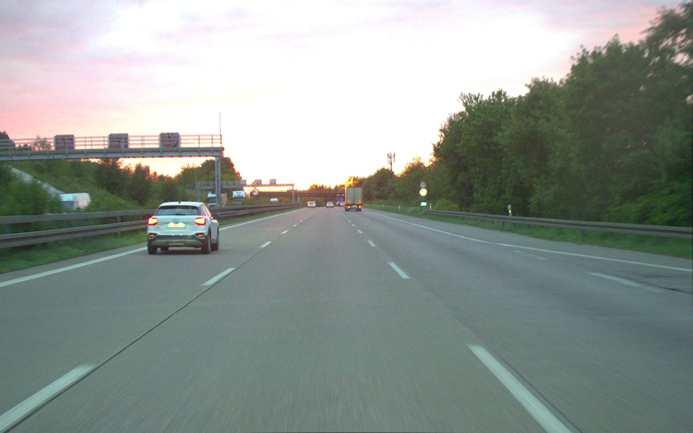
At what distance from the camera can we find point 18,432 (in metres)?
8.24

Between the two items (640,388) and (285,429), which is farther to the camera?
(640,388)

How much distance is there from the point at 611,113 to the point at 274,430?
50.8 m

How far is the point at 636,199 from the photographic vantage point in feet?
188

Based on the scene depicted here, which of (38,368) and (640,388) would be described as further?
(38,368)

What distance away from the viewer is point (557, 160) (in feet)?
261

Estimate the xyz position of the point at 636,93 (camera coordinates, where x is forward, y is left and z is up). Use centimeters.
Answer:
(5654, -1336, 540)

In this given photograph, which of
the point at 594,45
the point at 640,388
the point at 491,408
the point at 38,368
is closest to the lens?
the point at 491,408

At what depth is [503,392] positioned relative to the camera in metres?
10.0

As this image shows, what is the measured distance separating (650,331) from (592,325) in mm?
878

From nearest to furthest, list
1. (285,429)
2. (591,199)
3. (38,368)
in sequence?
(285,429) < (38,368) < (591,199)

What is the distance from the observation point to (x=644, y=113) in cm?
5614

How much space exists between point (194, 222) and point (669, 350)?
21.2 metres

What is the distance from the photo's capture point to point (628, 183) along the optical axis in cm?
5907

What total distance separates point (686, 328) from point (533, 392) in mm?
5707

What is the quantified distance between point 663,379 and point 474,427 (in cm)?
294

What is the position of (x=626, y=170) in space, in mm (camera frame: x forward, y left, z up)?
(59498, -13599, 1980)

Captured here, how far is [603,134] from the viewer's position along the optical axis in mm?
61847

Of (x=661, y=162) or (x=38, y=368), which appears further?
(x=661, y=162)

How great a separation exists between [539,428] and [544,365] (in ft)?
11.1

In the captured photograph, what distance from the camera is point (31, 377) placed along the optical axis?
10.8 meters

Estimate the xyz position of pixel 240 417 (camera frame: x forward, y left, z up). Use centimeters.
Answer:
(881, 74, -145)

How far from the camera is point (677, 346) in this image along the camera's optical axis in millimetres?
13178
